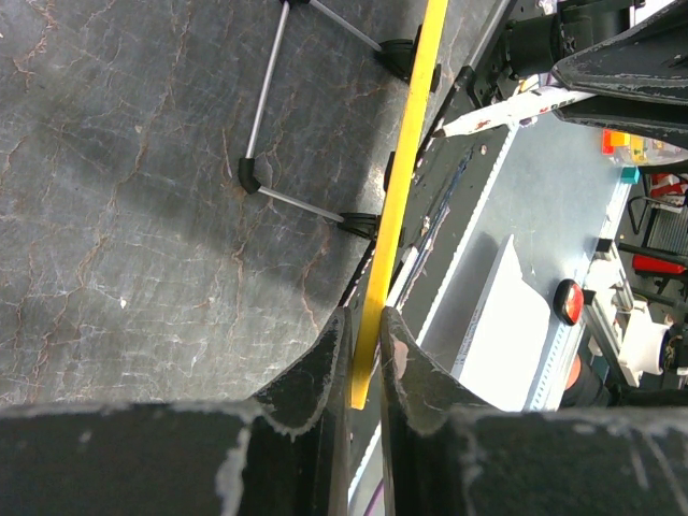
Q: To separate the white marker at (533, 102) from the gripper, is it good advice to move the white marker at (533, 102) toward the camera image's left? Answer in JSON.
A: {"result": "no"}
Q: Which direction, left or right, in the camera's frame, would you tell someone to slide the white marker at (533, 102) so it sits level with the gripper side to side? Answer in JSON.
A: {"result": "left"}
